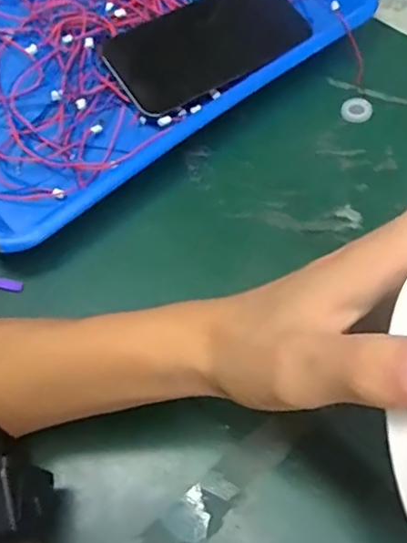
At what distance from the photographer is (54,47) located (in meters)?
0.401

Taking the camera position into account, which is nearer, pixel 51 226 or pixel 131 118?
pixel 51 226

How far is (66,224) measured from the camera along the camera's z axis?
333mm

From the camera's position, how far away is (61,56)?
0.401 meters

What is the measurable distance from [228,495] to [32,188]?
8.60 inches

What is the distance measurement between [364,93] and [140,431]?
268mm

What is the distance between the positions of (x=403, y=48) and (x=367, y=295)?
289 millimetres

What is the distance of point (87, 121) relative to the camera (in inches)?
15.14

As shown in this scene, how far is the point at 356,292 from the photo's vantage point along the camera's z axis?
0.196m

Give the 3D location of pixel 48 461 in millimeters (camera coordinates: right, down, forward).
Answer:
(-72, 88, 274)

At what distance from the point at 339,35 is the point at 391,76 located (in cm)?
4.8

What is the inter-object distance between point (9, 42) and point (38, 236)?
6.55 inches

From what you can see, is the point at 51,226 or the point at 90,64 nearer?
the point at 51,226

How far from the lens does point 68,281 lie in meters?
0.338

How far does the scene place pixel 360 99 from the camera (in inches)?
15.12

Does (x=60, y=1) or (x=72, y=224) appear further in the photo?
(x=60, y=1)

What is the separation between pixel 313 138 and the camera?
0.370 m

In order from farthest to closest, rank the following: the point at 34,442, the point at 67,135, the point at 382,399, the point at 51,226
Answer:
the point at 67,135, the point at 51,226, the point at 34,442, the point at 382,399

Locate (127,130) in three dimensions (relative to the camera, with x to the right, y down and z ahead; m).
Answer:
(-0.051, -0.095, 0.383)

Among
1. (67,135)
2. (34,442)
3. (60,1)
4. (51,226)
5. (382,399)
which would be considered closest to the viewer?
(382,399)

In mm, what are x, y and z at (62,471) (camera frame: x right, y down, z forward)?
(-66, 94, 277)

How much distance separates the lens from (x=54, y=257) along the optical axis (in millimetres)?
336

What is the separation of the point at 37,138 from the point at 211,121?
4.55 inches
